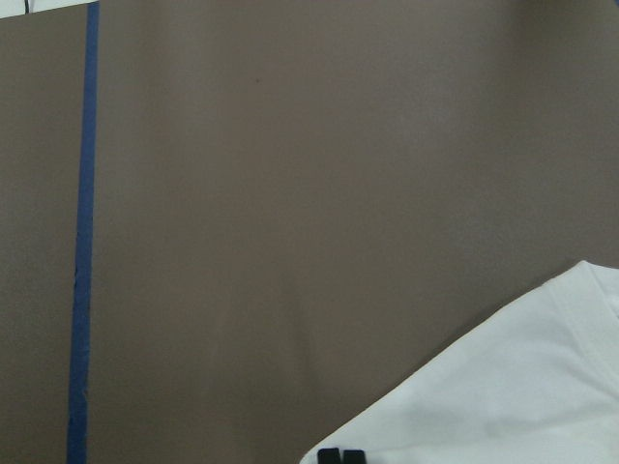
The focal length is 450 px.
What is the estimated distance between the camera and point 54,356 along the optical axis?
0.803 ft

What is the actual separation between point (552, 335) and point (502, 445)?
0.062m

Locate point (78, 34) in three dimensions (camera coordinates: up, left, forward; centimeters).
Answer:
(15.7, 18.1, 35.1)

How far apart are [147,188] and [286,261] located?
105 millimetres

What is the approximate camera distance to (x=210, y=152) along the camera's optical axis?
11.68 inches

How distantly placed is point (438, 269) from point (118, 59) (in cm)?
27.6

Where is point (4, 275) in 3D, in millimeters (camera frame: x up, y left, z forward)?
(-25, 182, 267)

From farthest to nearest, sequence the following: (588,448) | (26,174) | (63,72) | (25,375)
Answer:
(63,72) > (26,174) > (25,375) > (588,448)

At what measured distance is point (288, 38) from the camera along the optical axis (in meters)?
0.337

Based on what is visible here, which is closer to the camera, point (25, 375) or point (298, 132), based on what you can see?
point (25, 375)

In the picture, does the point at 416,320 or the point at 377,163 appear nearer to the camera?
the point at 416,320

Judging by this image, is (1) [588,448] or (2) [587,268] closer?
(1) [588,448]

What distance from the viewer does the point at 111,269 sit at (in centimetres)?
26.5

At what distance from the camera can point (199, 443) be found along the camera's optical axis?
223 mm

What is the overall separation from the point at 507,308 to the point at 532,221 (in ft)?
0.189

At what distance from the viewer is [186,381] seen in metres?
0.236

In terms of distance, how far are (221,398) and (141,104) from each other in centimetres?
20.9

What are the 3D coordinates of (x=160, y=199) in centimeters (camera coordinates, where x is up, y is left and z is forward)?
(2.2, 9.4, 28.3)

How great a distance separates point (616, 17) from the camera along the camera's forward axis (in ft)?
1.075

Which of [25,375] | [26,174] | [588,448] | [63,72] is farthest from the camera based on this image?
[63,72]

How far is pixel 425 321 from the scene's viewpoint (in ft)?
0.793

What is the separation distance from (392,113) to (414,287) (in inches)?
4.82

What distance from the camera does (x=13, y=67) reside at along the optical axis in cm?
34.0
